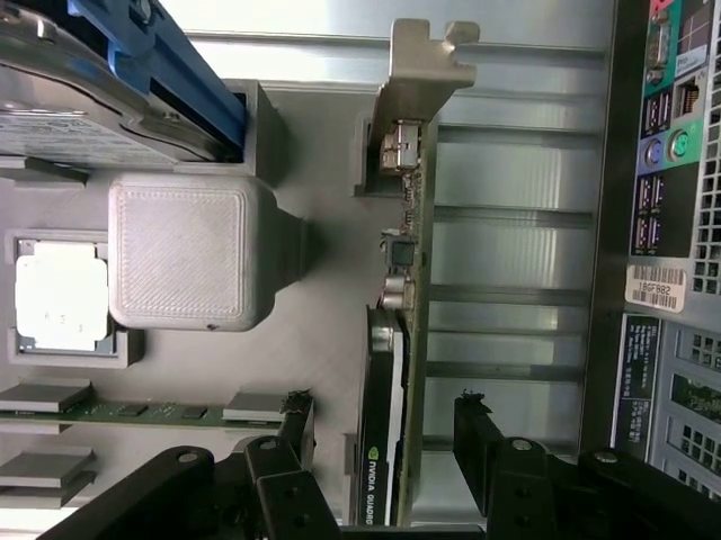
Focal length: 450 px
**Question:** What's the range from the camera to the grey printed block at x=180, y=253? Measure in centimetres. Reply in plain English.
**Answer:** From the lens, the grey printed block at x=180, y=253 is about 8 centimetres away.

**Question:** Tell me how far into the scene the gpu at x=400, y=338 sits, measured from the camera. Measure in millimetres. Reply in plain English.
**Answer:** The distance from the camera to the gpu at x=400, y=338 is 150 millimetres.

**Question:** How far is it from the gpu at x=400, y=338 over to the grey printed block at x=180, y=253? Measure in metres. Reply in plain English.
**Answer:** Straight-line distance, the gpu at x=400, y=338 to the grey printed block at x=180, y=253: 0.09 metres.

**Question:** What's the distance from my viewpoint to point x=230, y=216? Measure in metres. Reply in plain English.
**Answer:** From where the picture was taken, point x=230, y=216 is about 0.08 metres away.

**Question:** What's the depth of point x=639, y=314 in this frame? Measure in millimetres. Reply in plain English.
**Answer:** The z-distance from the camera to point x=639, y=314 is 207 millimetres.

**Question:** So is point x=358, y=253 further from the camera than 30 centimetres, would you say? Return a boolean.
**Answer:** false

